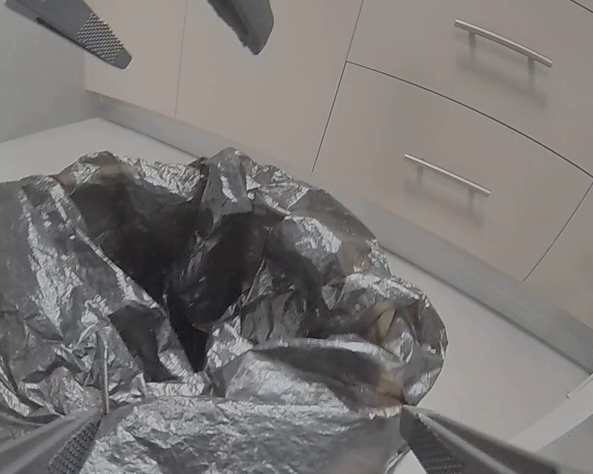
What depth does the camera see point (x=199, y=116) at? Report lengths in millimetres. ~689 mm
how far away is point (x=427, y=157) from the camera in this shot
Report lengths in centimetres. ~52.6 cm
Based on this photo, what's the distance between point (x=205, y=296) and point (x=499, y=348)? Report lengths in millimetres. ~609 mm
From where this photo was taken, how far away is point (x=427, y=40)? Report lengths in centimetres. ~44.4 cm
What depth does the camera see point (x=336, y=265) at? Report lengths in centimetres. ~14.1 cm
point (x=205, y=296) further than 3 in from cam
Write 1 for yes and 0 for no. 1
